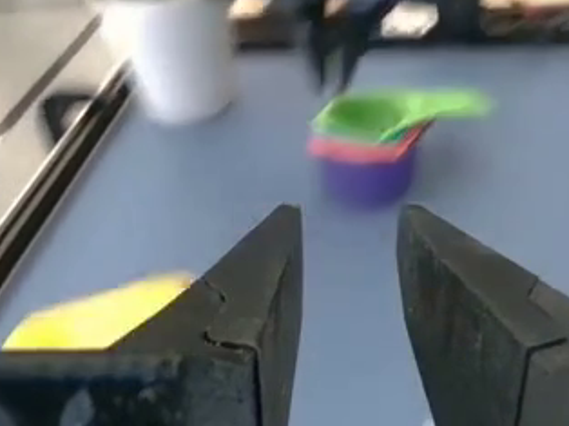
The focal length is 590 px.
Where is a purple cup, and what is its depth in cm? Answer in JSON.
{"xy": [366, 183], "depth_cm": 44.9}
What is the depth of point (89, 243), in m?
0.461
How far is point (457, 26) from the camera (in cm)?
64.9
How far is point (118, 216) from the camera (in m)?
0.483
